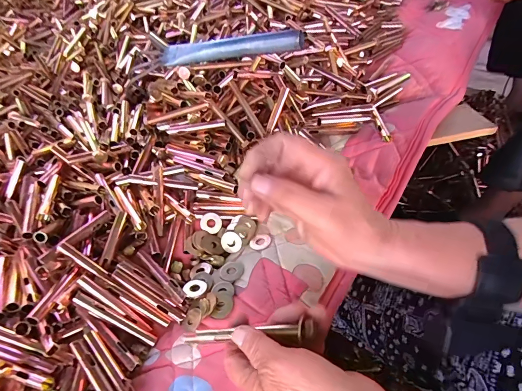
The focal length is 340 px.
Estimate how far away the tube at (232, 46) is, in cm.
46.2
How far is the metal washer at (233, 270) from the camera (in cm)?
35.4
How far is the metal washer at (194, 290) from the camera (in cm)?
34.2
